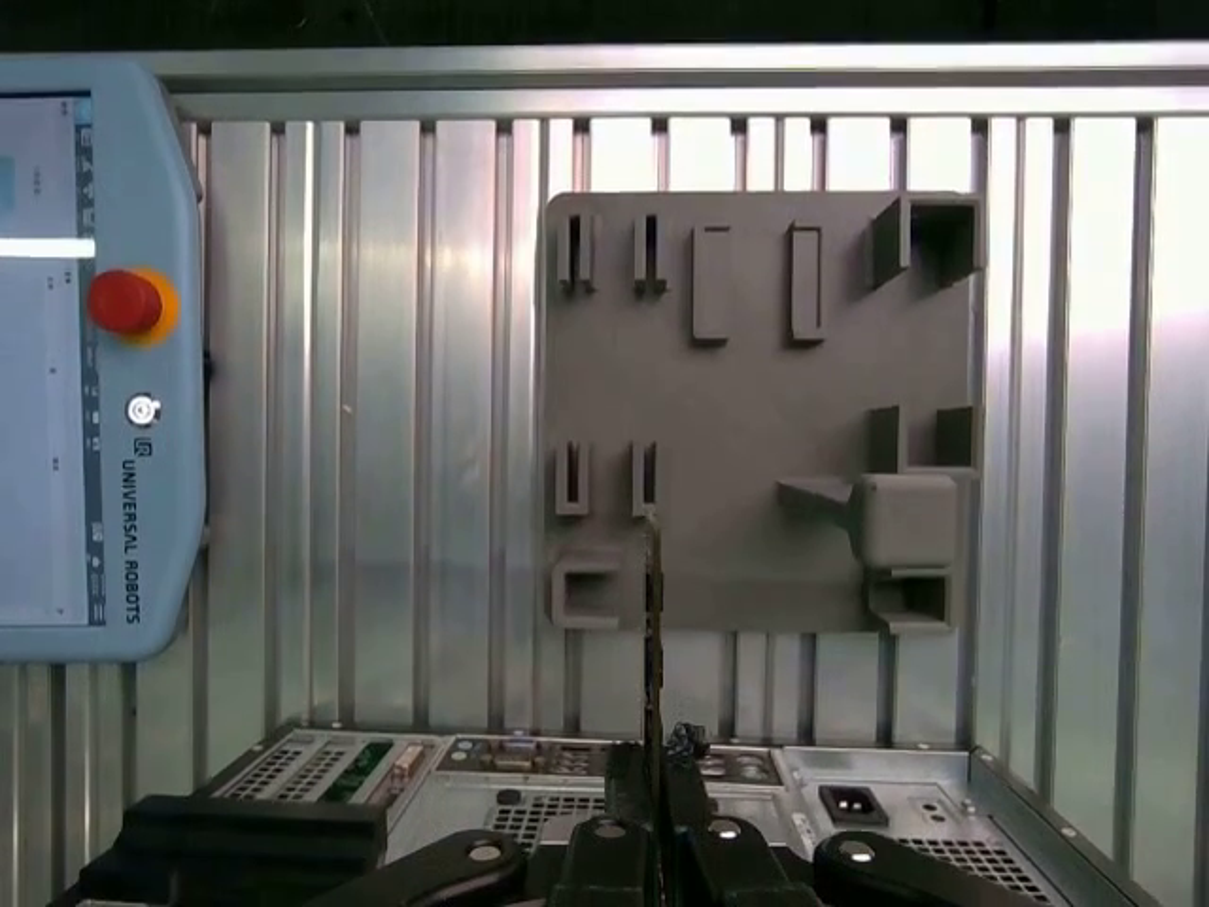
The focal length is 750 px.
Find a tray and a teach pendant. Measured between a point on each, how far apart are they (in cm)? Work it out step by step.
Tray: at (756, 378), depth ≈ 36.7 cm
Teach pendant: at (95, 378), depth ≈ 35.8 cm
Offset across the image ≈ 32.0 cm
Depth offset = 36.7 - 35.8 = 0.9 cm
Straight-line distance = √(offset across the image² + depth offset²) = √(32.0² + 0.9²) = 32.0 cm
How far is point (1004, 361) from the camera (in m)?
0.37
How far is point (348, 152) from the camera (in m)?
0.38
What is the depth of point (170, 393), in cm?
35.3
